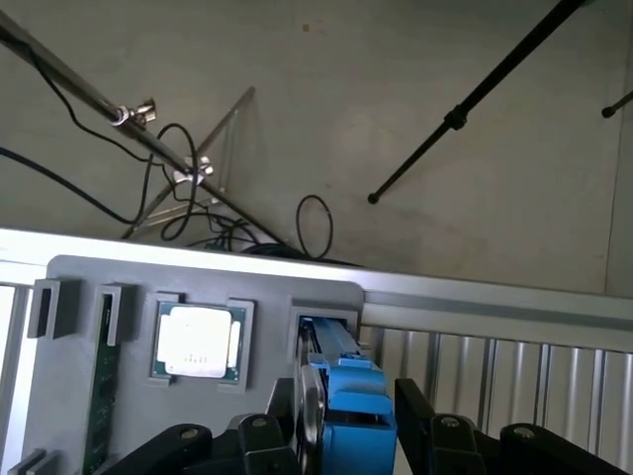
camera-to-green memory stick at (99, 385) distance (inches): 9
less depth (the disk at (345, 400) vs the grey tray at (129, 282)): disk
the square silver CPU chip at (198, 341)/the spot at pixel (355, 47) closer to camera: square silver CPU chip at (198, 341)
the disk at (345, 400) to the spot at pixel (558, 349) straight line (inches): 9
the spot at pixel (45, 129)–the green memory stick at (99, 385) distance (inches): 45
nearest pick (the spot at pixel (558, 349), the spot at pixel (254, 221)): spot at pixel (558, 349)
